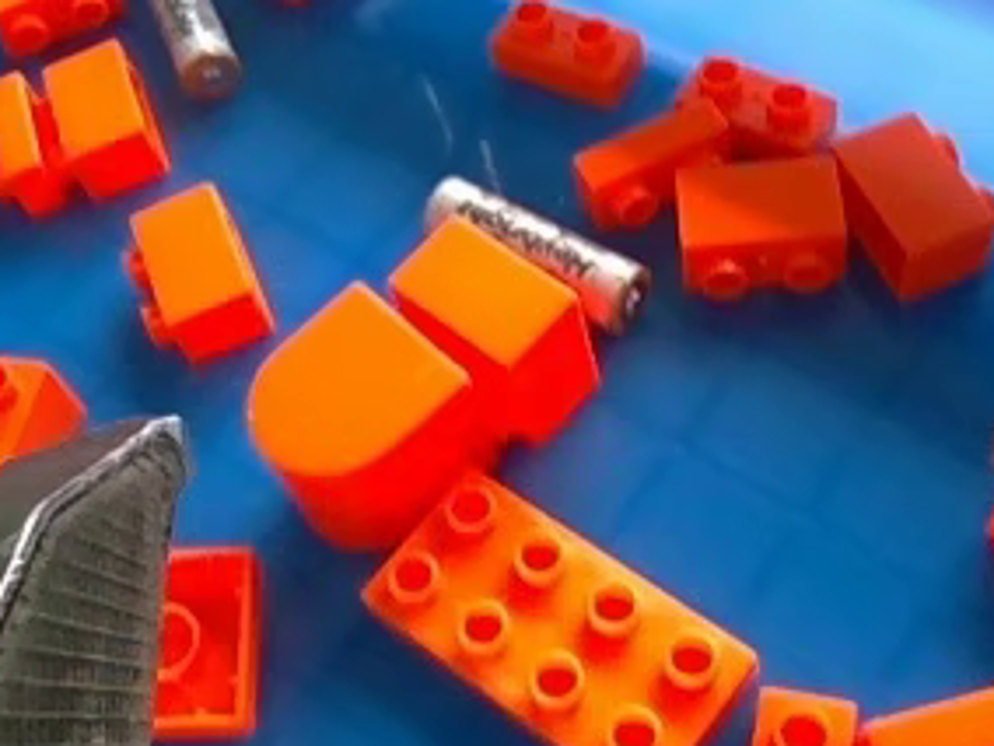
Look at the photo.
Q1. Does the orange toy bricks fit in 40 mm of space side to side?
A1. yes

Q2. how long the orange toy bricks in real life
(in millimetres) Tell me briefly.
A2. Along its longest axis, the orange toy bricks measures 60 mm.

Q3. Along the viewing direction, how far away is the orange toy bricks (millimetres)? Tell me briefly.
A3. The orange toy bricks appears at a camera distance of 222 mm.

